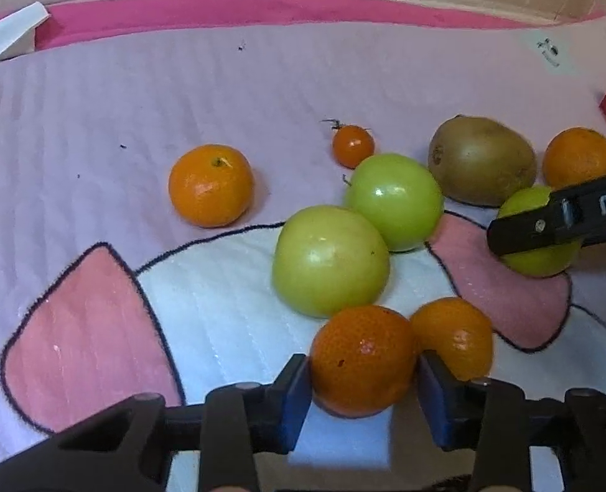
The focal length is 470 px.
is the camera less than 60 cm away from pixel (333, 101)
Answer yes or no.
yes

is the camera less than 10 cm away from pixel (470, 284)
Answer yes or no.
no

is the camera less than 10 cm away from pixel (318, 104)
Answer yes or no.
no

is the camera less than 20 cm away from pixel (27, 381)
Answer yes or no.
yes

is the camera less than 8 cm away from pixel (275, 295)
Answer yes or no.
no

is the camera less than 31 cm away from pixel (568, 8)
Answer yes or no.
no

